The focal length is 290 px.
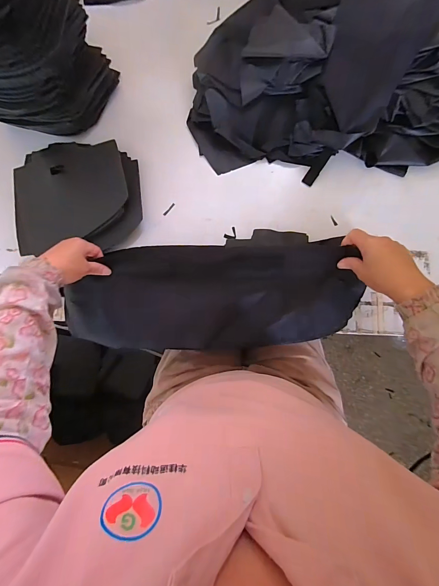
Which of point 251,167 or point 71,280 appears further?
point 251,167

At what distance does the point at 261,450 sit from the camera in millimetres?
280

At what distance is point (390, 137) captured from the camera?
51.4 centimetres

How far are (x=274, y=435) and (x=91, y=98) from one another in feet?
2.169

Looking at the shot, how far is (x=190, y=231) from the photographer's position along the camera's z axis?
56.9cm

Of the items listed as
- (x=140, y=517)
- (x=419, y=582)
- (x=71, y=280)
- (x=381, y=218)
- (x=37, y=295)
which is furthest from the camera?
(x=381, y=218)

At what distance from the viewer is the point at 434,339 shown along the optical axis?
1.154 ft

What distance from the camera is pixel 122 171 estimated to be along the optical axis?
0.561 metres

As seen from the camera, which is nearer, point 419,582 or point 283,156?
point 419,582

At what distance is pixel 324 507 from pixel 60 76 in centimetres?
70.7

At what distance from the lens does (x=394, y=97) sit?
47.4 centimetres

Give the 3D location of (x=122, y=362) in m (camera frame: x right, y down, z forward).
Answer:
(-0.382, 0.272, 1.143)

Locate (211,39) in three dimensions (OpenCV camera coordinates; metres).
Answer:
(-0.014, -0.458, 0.524)

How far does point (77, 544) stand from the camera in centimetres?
20.6

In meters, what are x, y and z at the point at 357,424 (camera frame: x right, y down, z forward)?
(0.574, 0.546, 1.204)

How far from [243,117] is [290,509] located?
573 millimetres

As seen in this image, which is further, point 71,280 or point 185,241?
point 185,241

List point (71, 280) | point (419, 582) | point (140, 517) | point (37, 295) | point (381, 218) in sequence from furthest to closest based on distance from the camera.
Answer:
point (381, 218) > point (71, 280) > point (37, 295) > point (140, 517) > point (419, 582)

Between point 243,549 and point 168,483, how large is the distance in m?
0.081

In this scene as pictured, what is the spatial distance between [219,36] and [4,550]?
28.34 inches

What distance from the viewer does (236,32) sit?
1.631 feet

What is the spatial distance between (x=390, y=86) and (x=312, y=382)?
0.508 m

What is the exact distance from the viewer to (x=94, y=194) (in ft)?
1.820
